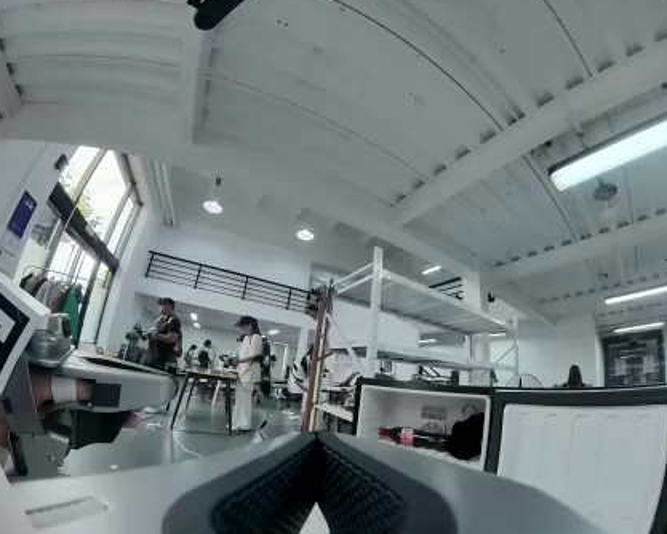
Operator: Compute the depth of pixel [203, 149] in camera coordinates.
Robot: 171.0cm.
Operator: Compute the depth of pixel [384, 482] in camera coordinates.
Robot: 5.6cm.
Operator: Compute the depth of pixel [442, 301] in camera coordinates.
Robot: 167.5cm.
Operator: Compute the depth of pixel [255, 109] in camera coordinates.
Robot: 161.3cm.
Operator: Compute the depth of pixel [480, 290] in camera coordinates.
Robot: 281.3cm.
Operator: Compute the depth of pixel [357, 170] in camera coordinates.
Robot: 209.7cm.
